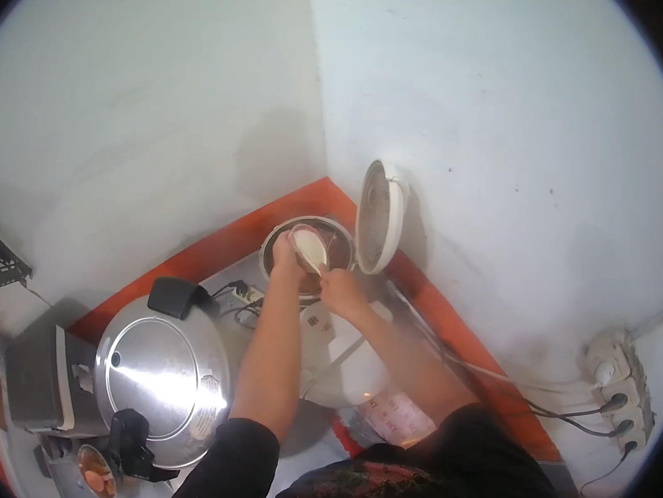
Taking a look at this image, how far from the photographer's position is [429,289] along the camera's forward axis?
746mm

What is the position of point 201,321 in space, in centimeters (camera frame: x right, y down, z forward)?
(-23.8, 13.5, 40.9)

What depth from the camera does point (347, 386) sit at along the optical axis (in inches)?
18.16

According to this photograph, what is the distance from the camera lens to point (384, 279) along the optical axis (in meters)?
0.85

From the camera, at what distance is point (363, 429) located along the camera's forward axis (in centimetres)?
57.4

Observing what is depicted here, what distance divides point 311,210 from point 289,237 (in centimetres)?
42.7

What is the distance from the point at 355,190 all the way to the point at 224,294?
566 millimetres

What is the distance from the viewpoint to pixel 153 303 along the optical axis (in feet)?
1.34

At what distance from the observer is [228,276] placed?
32.88 inches

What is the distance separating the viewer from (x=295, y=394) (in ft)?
1.11

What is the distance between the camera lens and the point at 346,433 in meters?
0.57

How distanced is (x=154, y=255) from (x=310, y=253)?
1.653 ft

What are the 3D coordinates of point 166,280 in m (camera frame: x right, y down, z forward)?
(-0.320, 0.061, 0.415)

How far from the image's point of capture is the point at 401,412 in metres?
0.60

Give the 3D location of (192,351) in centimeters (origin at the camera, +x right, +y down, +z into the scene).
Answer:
(-24.3, 18.2, 37.5)
